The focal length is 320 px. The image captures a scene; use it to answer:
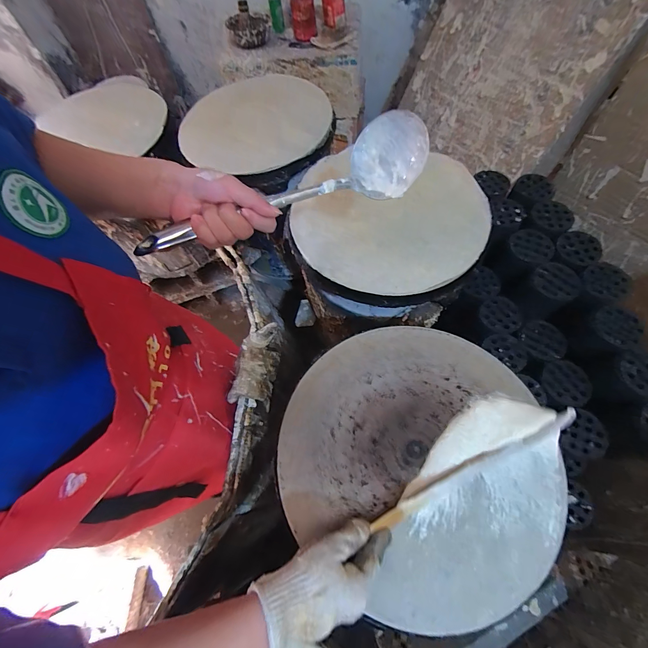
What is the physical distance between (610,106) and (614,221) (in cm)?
33.6

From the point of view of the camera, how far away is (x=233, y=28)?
0.971 m

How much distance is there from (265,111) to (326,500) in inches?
34.58

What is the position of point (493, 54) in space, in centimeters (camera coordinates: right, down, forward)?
(53.4, -84.9, 100.8)

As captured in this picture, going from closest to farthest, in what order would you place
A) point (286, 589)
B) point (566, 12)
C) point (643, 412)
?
point (286, 589) → point (643, 412) → point (566, 12)

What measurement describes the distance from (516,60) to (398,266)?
2.936 feet

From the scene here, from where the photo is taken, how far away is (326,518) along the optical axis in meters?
0.423

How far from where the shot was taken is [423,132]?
350 millimetres

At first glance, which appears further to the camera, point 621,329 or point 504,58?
point 504,58

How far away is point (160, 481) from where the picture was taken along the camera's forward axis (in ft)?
1.556

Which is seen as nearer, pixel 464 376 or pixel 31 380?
pixel 31 380

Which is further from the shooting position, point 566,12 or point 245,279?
point 566,12

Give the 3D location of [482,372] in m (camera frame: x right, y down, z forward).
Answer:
(0.242, 0.074, 0.488)

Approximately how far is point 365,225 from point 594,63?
79.2 cm

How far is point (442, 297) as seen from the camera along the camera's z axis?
58.6cm

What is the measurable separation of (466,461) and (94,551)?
1481 mm

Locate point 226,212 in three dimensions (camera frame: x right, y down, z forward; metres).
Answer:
(-0.101, -0.115, 0.330)

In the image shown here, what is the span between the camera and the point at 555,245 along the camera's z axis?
76.6 cm

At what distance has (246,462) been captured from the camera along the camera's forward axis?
55.4cm

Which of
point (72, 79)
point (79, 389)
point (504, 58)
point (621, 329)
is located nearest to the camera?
point (79, 389)

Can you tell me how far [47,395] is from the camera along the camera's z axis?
0.729 feet

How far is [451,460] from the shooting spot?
0.427m

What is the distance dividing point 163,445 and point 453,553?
0.392 metres
